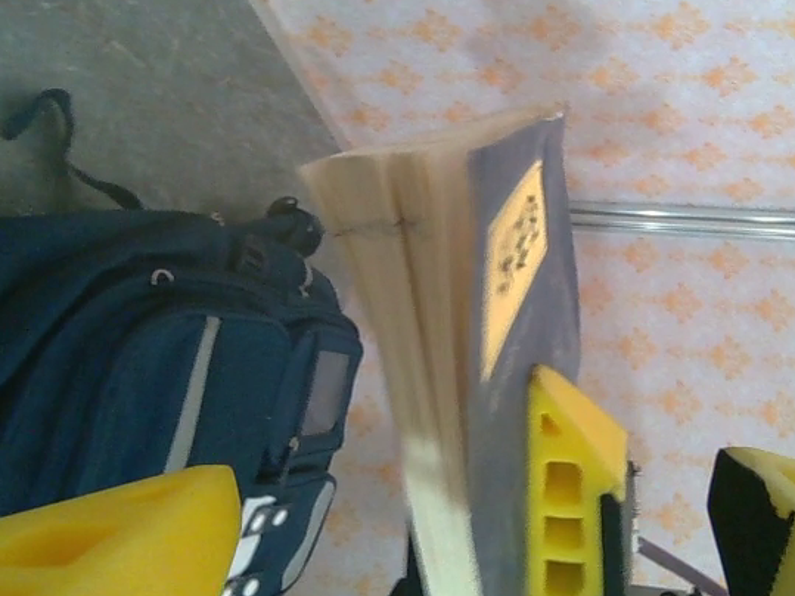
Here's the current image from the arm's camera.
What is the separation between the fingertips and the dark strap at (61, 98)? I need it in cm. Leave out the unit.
41.0
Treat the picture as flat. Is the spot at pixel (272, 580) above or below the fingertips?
below
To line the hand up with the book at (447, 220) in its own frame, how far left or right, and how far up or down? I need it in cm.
0.4 left; 3.9 up
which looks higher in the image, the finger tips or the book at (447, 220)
the book at (447, 220)
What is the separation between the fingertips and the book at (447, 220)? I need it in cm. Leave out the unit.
4.2
